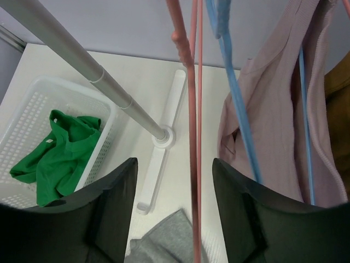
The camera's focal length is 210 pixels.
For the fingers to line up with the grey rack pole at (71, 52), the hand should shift 8.8 centimeters to the left.
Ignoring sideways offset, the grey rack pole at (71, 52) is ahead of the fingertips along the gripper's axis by 9.0 centimeters.
